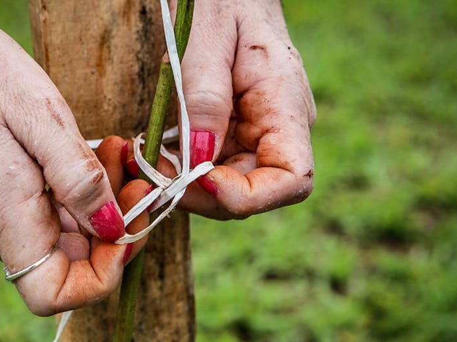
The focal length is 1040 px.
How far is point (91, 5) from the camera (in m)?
0.402
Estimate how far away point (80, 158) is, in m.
0.343
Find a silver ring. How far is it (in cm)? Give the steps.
Position in the image: (29, 267)
Edge pixels: (6, 279), (57, 247)
Size in pixels = √((57 - 6)² + (279 - 247)²) = 60 px
Physical size ≈ 2.0 cm
Depth = focal length · physical size / size in pixels = 1040 · 2.0 / 60 = 34.7 cm
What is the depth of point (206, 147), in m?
0.378
